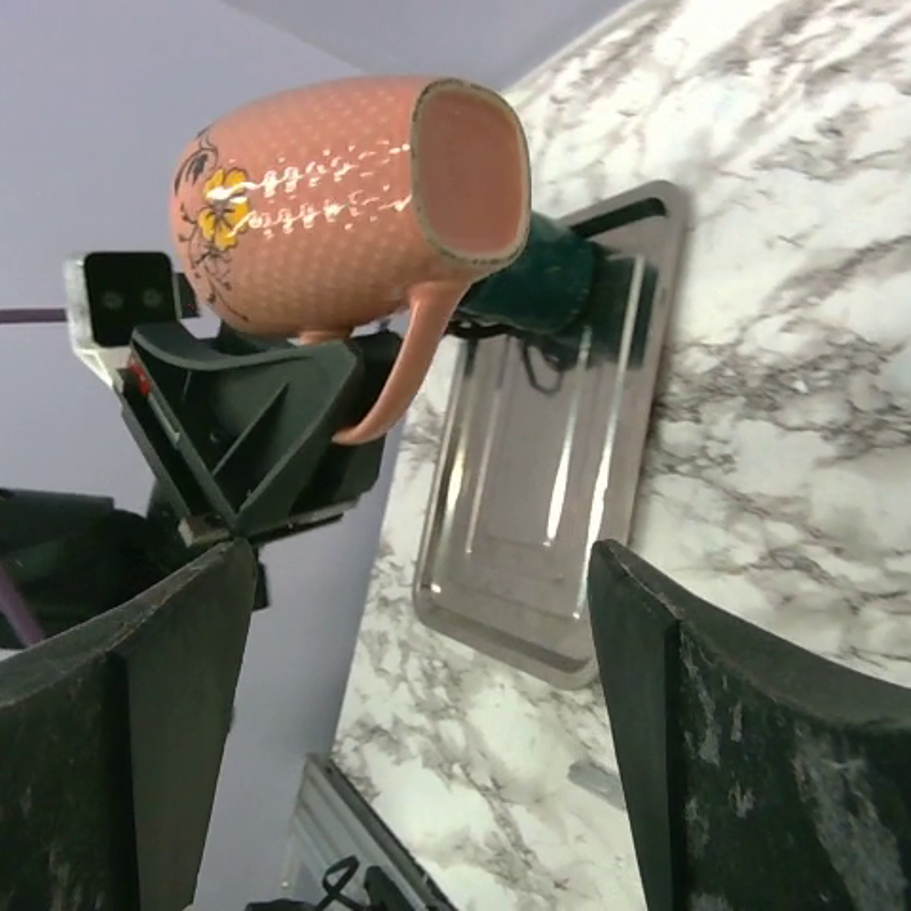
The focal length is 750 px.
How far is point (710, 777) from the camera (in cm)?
7.9
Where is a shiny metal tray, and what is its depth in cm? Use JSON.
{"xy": [539, 469], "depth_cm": 57.3}
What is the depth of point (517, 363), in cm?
63.1
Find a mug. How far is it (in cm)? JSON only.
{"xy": [340, 204], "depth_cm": 20.6}
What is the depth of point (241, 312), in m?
0.25
